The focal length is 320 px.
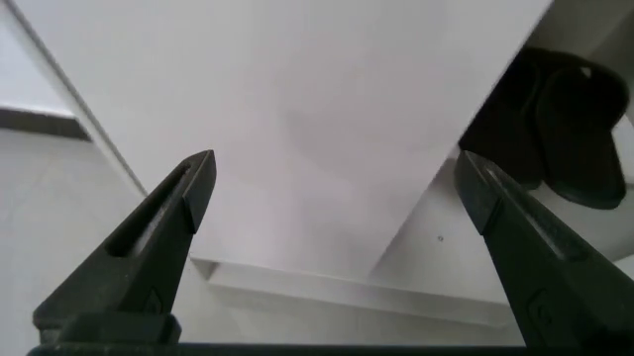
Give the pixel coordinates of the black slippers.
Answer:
(565, 118)

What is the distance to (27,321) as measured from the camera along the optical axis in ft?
1.641

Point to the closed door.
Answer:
(327,99)
